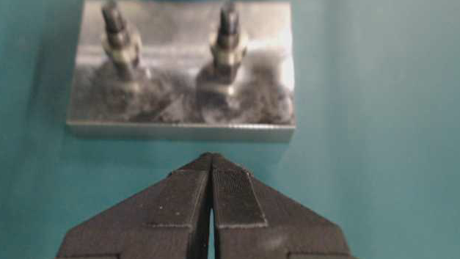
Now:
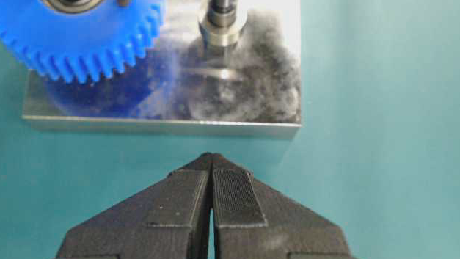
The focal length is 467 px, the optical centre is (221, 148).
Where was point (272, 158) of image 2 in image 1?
[272, 157]
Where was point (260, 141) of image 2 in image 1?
[261, 144]
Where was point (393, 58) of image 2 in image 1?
[373, 76]
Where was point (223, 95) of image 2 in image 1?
[230, 104]
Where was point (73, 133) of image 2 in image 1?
[106, 138]
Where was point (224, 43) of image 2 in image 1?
[230, 61]
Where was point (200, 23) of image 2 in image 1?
[211, 45]
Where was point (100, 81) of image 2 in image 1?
[129, 94]
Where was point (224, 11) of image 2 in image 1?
[230, 34]
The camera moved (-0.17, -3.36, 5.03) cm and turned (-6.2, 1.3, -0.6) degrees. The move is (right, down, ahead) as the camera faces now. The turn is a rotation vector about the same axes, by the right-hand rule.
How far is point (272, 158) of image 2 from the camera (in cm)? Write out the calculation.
Same point in image 1: (272, 157)
Lens distortion: small
With the camera's turn undone = (272, 157) rotated by (6.2, -1.3, 0.6) degrees = (262, 107)
Parallax in y = 107 - 158 = -51 px
Pixels from centre = 107 - 148 = -41 px
Depth = (focal length × move down - pixels from centre × move ahead) / parallax = (467 × (-3.36) - (-41) × 5.03) / (-51) = (-1569.12 - (-206.23)) / (-51) = -1362.89 / (-51) = 26.7 cm
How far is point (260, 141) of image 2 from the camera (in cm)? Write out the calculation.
Same point in image 1: (261, 144)
Lens distortion: small
With the camera's turn undone = (261, 144) rotated by (6.2, -1.3, 0.6) degrees = (251, 94)
Parallax in y = 94 - 141 = -47 px
Pixels from centre = 94 - 148 = -54 px
Depth = (focal length × move down - pixels from centre × move ahead) / parallax = (467 × (-3.36) - (-54) × 5.03) / (-47) = (-1569.12 - (-271.62)) / (-47) = -1297.5 / (-47) = 27.6 cm
